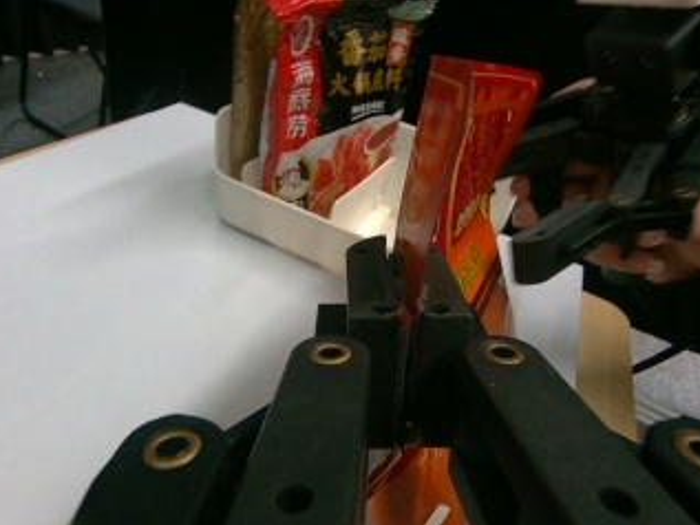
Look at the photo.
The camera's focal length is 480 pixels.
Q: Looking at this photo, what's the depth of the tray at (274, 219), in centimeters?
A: I'd estimate 37.9cm.
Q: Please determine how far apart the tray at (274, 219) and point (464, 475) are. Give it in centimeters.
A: My estimate is 32.0cm.
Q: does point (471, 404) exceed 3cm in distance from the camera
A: Yes.
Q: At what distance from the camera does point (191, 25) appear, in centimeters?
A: Around 123.6cm.
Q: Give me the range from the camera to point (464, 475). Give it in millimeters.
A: Point (464, 475) sits about 75mm away.
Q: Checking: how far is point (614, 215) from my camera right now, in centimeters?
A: 19.4cm.
